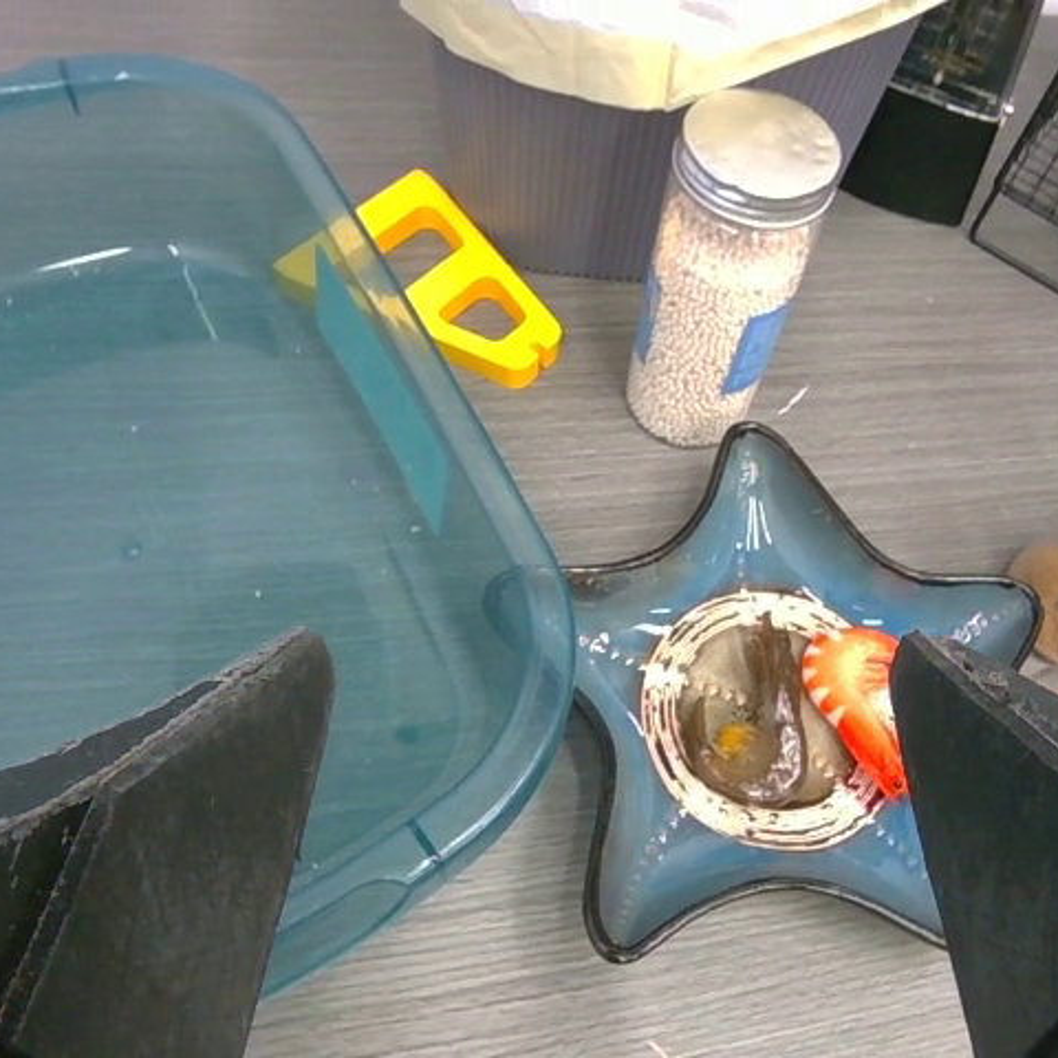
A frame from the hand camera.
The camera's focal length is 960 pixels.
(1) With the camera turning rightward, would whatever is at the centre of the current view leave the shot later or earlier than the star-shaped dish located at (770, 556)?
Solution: Earlier
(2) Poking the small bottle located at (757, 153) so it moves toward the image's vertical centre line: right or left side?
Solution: Right
